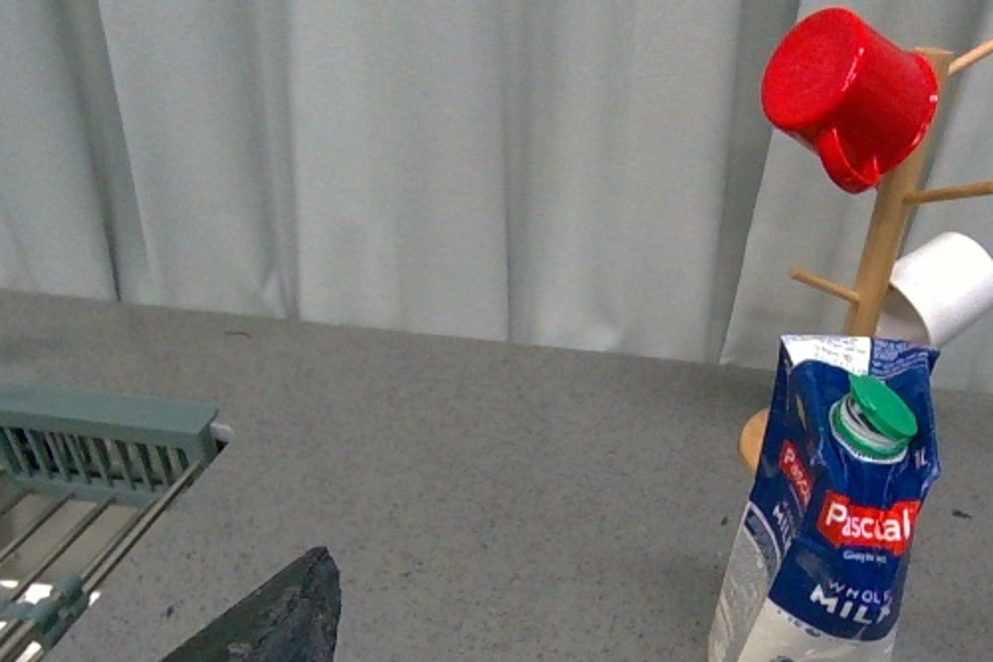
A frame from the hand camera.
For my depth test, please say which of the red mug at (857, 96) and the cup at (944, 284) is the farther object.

cup

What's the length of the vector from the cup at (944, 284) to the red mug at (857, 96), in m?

0.165

